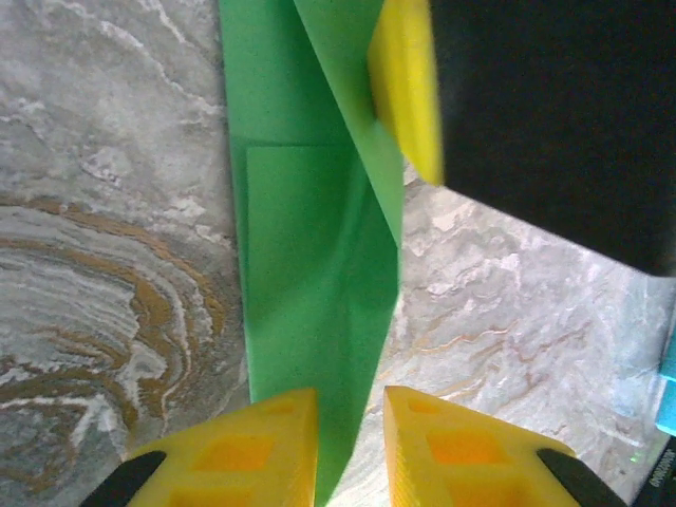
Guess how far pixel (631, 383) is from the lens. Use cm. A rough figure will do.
27 cm

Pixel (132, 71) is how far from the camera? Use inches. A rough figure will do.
3 in

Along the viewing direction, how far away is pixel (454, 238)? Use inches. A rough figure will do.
5 in

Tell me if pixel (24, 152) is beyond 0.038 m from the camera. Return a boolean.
true

